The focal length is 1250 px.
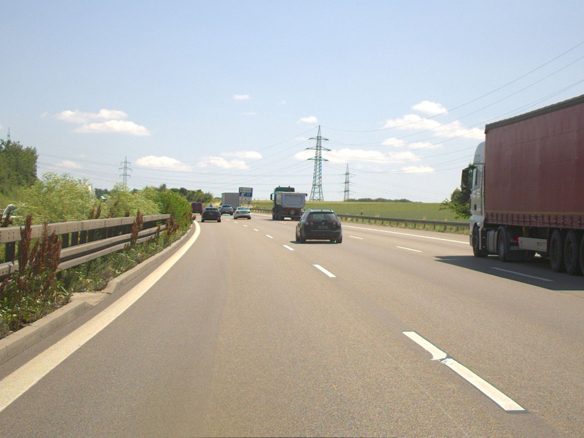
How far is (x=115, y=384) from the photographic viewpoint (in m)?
10.9

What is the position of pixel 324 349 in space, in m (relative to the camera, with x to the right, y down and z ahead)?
(0.36, 1.43, 13.86)

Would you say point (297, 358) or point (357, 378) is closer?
point (357, 378)

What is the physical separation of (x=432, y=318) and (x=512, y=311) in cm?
170

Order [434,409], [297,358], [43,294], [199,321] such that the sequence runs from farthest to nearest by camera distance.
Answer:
1. [199,321]
2. [43,294]
3. [297,358]
4. [434,409]

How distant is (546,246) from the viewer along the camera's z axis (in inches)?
1253

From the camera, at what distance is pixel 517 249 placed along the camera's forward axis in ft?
116

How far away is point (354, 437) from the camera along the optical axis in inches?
332

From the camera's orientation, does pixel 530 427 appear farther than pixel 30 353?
No

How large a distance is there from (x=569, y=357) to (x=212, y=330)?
15.4 feet

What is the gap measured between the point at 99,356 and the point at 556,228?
1974cm

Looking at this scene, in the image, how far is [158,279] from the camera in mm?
26380

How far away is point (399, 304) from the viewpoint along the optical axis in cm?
2040

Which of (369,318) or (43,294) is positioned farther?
(369,318)

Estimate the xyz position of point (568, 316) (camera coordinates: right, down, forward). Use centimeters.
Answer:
(404, 141, 1835)

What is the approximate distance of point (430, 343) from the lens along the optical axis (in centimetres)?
1450

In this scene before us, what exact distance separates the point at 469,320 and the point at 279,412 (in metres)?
8.66

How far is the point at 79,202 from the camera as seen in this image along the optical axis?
28.3 metres

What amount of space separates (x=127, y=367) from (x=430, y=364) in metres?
3.02

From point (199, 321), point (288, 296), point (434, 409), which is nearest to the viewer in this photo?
point (434, 409)

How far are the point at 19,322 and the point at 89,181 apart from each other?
18.2 m

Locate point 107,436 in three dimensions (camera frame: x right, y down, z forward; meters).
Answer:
(-1.24, 1.45, 8.39)

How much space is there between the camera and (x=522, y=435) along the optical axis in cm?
863
